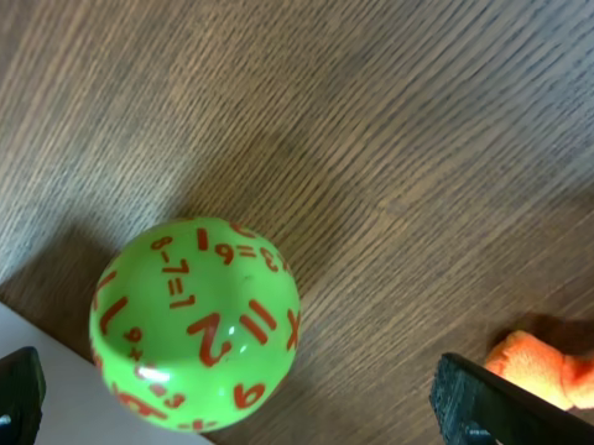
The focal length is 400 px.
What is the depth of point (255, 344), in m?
0.103
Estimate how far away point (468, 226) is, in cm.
14.2
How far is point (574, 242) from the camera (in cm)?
13.9
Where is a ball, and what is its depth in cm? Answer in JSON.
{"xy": [194, 315], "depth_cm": 10.0}
